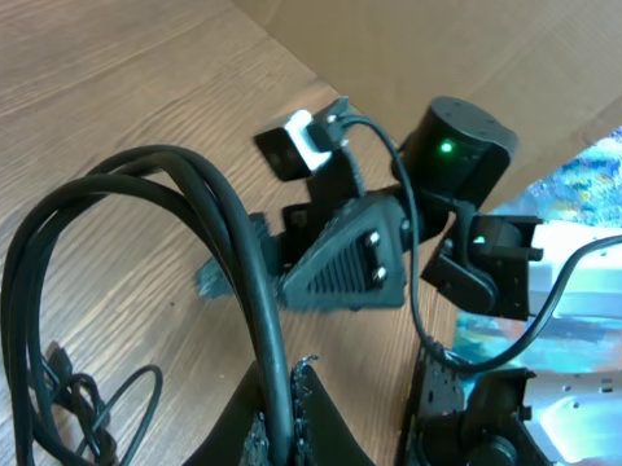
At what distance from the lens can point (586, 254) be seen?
0.30 metres

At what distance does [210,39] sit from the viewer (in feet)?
2.32

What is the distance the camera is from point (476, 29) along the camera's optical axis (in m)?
0.71

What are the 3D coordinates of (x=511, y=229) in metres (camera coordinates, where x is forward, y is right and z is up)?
(0.328, 0.151, 0.002)

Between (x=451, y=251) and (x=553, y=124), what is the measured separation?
1.871ft

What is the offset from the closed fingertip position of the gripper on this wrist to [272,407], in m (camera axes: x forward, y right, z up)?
(-0.023, 0.000, 0.004)

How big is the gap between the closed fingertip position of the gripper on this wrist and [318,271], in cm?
13.2

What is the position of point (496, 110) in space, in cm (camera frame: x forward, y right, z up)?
(77.3, 33.2, 22.0)

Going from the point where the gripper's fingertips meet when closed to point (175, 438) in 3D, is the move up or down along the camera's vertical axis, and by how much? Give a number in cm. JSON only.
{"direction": "down", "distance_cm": 15.1}

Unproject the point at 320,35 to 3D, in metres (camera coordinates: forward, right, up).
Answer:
(0.797, 0.017, 0.374)

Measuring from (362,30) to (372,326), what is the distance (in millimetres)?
531

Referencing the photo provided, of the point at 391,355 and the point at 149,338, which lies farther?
the point at 391,355

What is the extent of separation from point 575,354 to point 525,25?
81.0 cm

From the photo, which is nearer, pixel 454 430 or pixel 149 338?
pixel 149 338

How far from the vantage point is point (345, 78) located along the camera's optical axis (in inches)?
32.62

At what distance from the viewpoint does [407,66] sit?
0.78 metres

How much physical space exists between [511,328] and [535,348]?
86 millimetres

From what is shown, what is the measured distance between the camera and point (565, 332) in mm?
1055

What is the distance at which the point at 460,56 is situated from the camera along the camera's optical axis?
74.0 cm

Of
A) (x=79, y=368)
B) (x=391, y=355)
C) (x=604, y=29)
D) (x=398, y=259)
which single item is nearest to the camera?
(x=398, y=259)

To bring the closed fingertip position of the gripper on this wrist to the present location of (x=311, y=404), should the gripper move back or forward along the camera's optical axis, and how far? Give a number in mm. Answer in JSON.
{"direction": "back", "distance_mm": 24}

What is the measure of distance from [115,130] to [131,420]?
33.6 cm

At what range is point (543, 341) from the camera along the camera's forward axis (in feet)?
3.59

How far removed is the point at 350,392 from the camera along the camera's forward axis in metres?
0.50

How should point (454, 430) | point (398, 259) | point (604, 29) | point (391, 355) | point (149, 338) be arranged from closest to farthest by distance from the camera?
1. point (398, 259)
2. point (149, 338)
3. point (454, 430)
4. point (391, 355)
5. point (604, 29)

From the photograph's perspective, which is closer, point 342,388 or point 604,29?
point 342,388

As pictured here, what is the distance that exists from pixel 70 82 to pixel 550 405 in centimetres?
61.7
